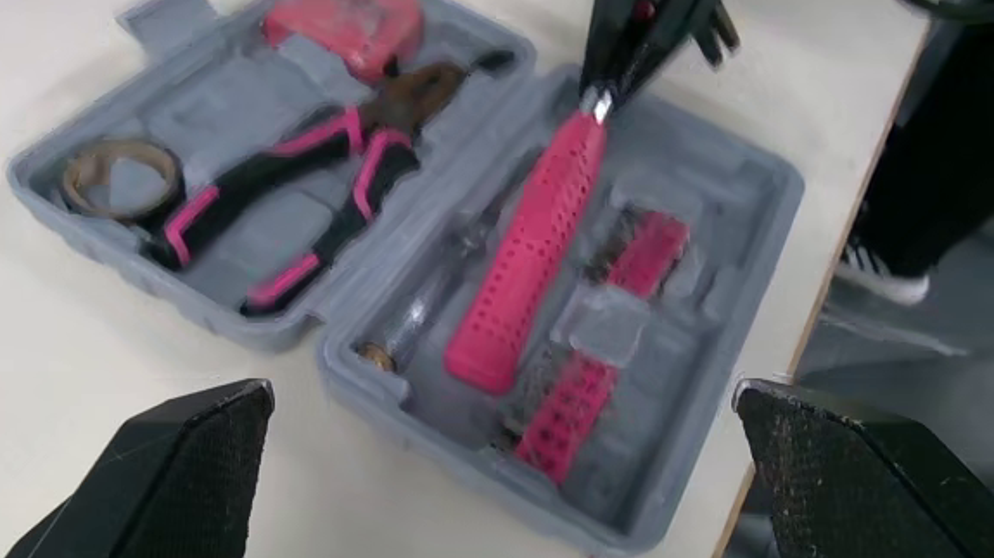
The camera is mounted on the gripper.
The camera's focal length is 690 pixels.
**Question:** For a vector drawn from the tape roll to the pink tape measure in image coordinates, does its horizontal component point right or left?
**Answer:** Right

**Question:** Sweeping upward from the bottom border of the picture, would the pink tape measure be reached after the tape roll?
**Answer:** Yes

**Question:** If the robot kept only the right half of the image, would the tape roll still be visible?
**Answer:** No

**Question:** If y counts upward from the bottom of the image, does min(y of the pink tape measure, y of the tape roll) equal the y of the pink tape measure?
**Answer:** No

